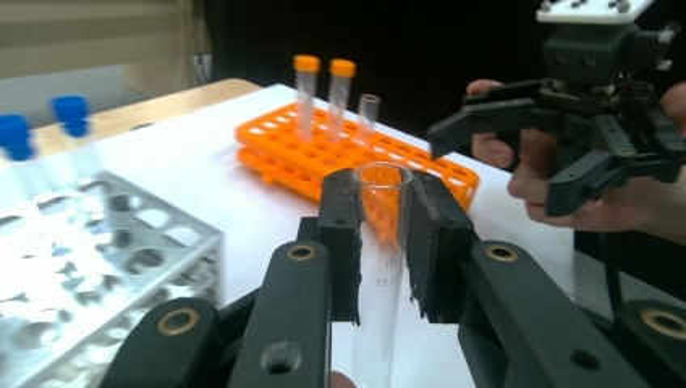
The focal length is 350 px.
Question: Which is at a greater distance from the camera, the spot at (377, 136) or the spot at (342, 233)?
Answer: spot at (377, 136)

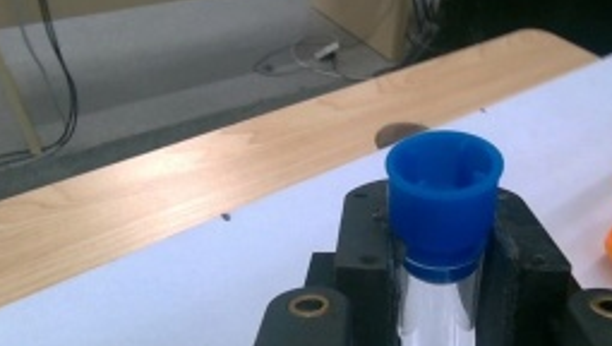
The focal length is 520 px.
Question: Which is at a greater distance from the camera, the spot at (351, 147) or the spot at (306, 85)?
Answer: spot at (306, 85)

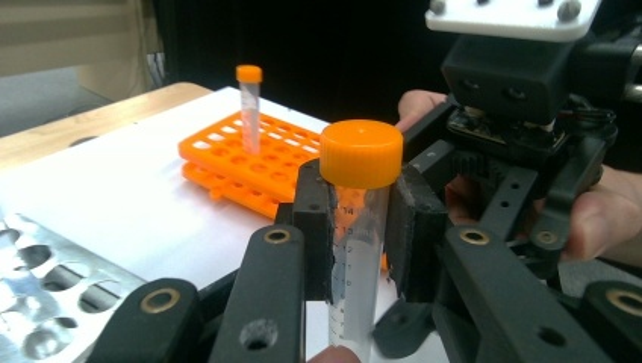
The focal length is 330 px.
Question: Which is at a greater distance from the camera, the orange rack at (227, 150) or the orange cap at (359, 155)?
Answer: orange rack

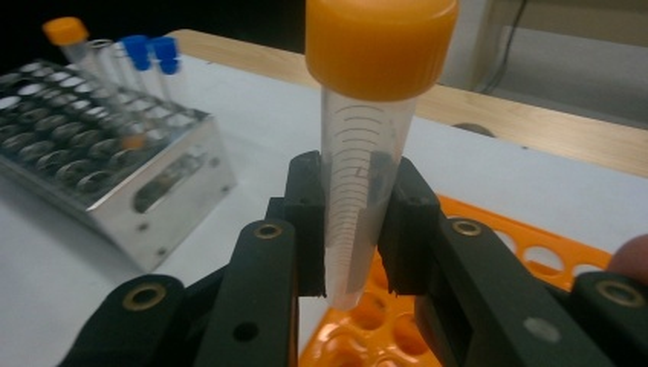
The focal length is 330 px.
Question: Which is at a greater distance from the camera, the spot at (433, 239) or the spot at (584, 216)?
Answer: spot at (584, 216)

